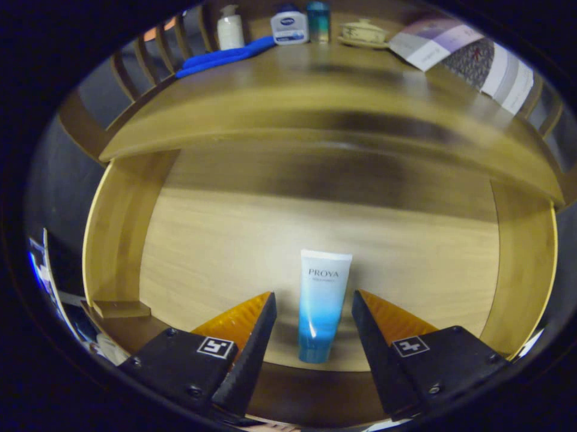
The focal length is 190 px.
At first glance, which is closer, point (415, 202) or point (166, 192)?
point (415, 202)

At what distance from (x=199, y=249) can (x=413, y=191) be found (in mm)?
259

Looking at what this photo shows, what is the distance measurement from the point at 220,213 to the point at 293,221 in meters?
0.086

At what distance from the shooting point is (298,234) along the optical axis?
7.68 inches

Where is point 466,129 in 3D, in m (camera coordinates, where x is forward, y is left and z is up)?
(0.076, -0.119, 0.072)

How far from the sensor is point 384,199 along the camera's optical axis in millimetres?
191

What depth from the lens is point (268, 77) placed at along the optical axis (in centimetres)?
12.1

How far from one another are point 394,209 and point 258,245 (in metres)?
0.151

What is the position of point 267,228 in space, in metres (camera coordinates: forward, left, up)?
(0.202, 0.022, -0.015)

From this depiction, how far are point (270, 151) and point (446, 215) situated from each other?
23.6 centimetres

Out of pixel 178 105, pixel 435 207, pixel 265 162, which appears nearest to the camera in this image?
pixel 178 105

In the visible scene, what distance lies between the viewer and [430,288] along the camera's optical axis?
147 millimetres

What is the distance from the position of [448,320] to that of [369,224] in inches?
6.48

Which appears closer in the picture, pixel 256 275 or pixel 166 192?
pixel 256 275

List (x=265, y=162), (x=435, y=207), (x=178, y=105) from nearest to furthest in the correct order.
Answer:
(x=178, y=105) → (x=435, y=207) → (x=265, y=162)

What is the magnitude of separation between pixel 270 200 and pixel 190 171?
140 millimetres

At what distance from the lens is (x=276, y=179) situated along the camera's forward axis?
221mm

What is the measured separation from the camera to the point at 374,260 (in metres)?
0.172

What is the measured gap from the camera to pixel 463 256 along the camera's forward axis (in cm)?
14.8

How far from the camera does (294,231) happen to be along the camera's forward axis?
7.76 inches

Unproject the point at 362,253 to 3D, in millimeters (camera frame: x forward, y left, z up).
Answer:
(177, -71, -43)

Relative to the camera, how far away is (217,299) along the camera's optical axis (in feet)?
0.595
